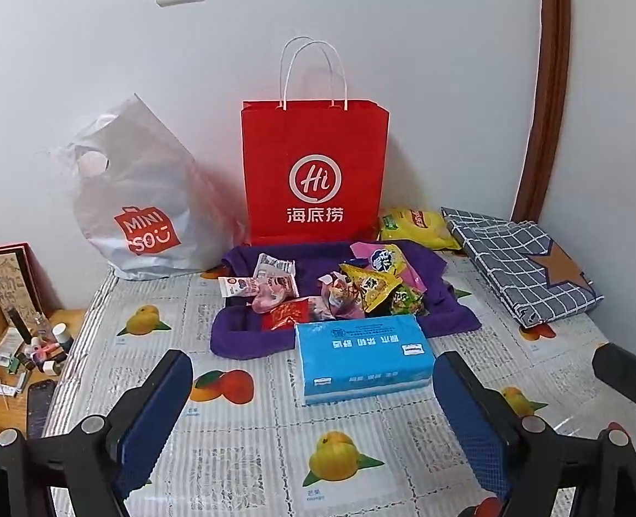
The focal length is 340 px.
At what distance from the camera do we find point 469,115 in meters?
0.635

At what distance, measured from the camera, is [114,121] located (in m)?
0.339

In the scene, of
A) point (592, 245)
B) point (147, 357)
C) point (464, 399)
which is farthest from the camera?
point (592, 245)

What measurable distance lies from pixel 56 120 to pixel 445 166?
836 mm

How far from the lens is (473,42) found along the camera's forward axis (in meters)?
0.543

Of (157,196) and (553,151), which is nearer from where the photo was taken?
(157,196)

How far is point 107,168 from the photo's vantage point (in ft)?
1.221

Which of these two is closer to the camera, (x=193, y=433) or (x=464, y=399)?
(x=464, y=399)

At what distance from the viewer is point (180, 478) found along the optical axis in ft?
0.893

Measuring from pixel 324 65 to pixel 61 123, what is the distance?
1.749ft

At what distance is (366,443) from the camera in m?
0.325

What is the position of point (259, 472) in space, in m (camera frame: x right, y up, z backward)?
(-0.059, -0.217, -0.290)

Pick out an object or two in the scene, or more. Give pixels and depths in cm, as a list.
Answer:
- folded grey checked cloth (522, 266): 58.9 cm
- yellow chip bag (418, 228): 64.9 cm
- white plastic bag (143, 206): 44.8 cm
- blue tissue pack (360, 360): 35.6 cm
- red paper bag (313, 173): 52.7 cm
- purple cloth (242, 338): 40.9 cm

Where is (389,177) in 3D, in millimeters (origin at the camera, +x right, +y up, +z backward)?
(150, 172, -689)

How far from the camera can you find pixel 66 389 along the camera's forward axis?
337 millimetres

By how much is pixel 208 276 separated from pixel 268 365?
220mm

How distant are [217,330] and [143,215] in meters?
0.217

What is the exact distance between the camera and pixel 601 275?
1.733 feet
